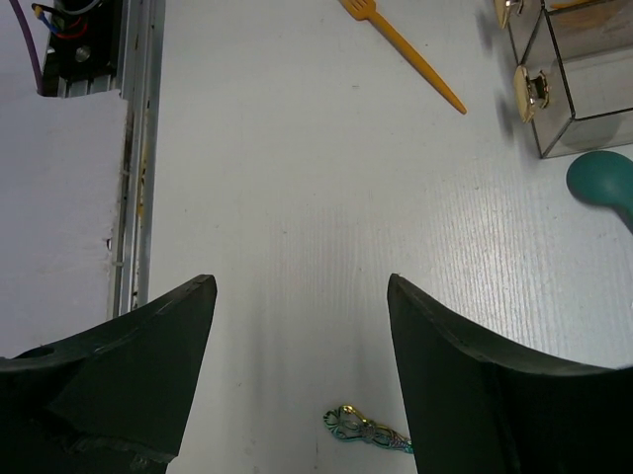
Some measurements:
* **pixel (600,72) depth value:** 0.293 meters.
* **depth reading for pixel (124,304):** 0.366 meters.
* **depth at pixel (267,340):** 0.319 meters.
* **pixel (261,387) distance from viewpoint:** 0.312 meters.
* **lens-to-pixel (368,105) distance:** 0.338 meters.
* **direct distance pixel (586,103)–pixel (124,304):** 0.428 meters.
